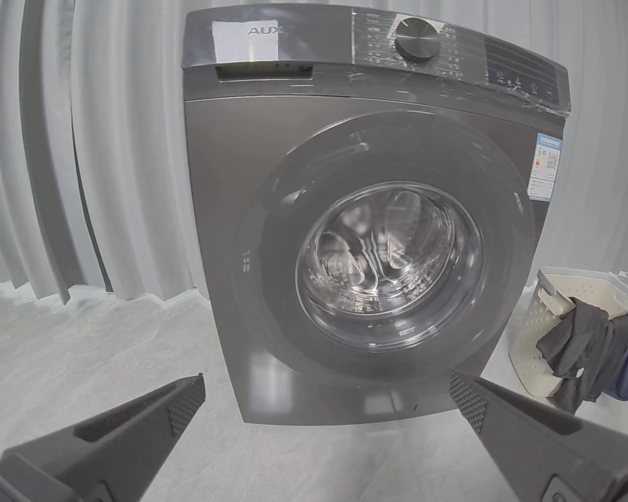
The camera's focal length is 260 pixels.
(1) Checking: how far is the spot at [114, 360] from my camera right now?
Solution: The camera is 73.9 cm from the spot at [114, 360].
(2) What distance is the spot at [247, 403] from the camera at?
Solution: It's about 54.5 cm away.
(3) The spot at [288, 179] is how far from the camera?
Solution: About 31.0 cm.
(4) Estimate how far from the lens the spot at [200, 324] is.
Solution: It's roughly 94.6 cm from the lens.
(5) Which one is more in the foreground, the spot at [129, 188] or the spot at [555, 241]?
Solution: The spot at [129, 188] is nearer the lens.
(6) What is the distance between the camera and the spot at [504, 332]?
Solution: Roughly 88.7 cm.
